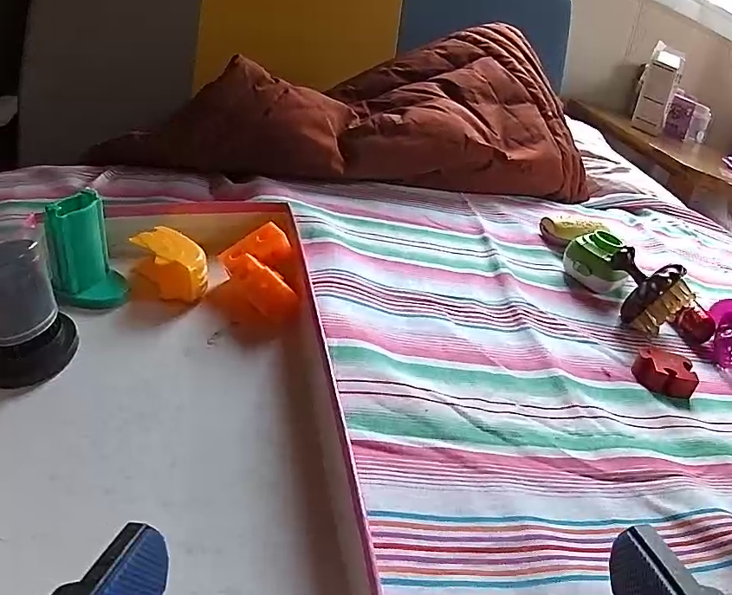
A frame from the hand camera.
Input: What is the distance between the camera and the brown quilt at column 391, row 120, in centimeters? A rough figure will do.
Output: ~50 cm
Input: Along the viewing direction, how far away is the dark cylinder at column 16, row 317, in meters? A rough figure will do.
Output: ~0.21 m
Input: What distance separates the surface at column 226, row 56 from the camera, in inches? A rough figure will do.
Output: ~36 in
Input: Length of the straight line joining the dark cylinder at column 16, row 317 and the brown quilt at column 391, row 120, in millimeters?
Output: ~386 mm
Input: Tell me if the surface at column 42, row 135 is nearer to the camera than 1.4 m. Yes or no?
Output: yes
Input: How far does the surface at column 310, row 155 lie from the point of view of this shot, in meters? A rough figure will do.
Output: ~0.47 m
